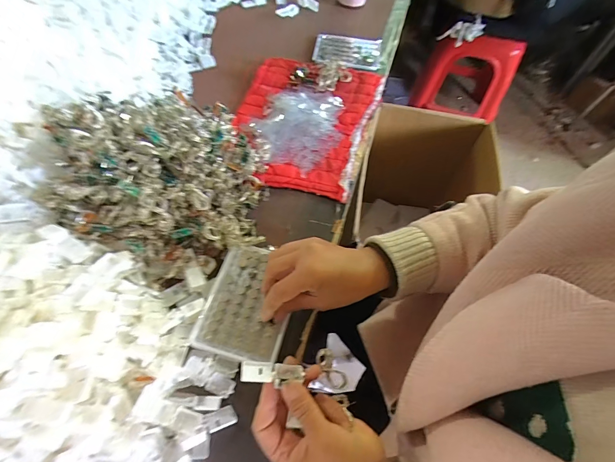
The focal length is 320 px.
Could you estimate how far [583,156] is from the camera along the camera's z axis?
1.503m

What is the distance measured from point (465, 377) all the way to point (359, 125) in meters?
0.424

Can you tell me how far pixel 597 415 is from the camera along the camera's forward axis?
184 mm

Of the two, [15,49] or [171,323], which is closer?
[171,323]

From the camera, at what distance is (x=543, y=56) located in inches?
65.78

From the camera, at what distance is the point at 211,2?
0.732 metres

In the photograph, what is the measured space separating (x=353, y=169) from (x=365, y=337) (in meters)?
0.247

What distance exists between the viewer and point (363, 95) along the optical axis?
587mm

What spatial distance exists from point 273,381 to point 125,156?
29.3 cm

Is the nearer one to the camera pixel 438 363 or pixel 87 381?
pixel 438 363

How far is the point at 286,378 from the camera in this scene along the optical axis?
0.290 m

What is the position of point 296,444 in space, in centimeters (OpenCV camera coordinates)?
(-0.9, 18.5, 28.1)

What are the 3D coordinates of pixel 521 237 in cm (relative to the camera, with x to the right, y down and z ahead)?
(16.2, 0.5, 24.6)

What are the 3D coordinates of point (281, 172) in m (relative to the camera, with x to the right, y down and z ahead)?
(-0.040, -0.089, 0.493)

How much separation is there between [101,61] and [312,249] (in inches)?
18.87

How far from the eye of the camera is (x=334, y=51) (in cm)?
64.3

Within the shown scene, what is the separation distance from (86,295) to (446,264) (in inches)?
14.55

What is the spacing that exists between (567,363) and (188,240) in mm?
370

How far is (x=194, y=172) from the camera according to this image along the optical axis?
41.2 cm

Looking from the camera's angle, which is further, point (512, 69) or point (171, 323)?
point (512, 69)

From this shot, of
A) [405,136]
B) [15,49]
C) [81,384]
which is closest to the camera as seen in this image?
[81,384]

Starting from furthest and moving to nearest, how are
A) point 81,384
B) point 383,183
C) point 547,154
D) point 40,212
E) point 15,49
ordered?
point 547,154, point 383,183, point 15,49, point 40,212, point 81,384

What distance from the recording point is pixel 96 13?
561mm
